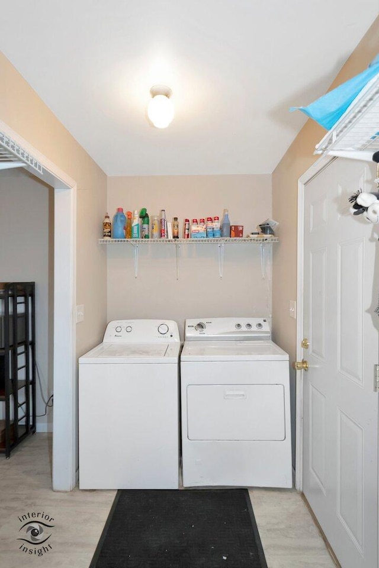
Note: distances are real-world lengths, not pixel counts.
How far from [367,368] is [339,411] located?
0.37 metres

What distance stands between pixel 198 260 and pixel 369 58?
6.00 ft

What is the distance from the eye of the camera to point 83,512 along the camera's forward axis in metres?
1.86

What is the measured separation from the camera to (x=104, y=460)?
80.5 inches

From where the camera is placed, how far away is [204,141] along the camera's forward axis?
2166 mm

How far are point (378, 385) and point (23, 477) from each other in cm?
239

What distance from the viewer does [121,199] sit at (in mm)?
2809

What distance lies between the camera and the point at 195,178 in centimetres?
277

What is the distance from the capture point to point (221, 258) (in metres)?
2.78

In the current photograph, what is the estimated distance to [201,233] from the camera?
2.59 m

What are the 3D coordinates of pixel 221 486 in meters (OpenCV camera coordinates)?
(0.22, 1.37, 2.08)

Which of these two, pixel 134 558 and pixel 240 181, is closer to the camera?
pixel 134 558

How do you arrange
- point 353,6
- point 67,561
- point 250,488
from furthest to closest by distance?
point 250,488 → point 67,561 → point 353,6

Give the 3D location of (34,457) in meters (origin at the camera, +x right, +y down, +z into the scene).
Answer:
(-1.24, 1.39, 2.45)

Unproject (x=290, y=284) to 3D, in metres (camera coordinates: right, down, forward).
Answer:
(0.73, 0.01, 2.22)

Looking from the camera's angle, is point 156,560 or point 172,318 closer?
point 156,560

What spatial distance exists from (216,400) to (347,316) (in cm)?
104

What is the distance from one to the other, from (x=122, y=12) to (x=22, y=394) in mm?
2945

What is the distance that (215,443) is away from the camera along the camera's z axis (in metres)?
2.02

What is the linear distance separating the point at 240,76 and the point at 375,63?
839mm

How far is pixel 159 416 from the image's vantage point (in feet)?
6.68

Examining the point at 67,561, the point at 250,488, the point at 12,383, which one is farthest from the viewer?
the point at 12,383

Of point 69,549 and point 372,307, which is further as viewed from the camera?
point 69,549
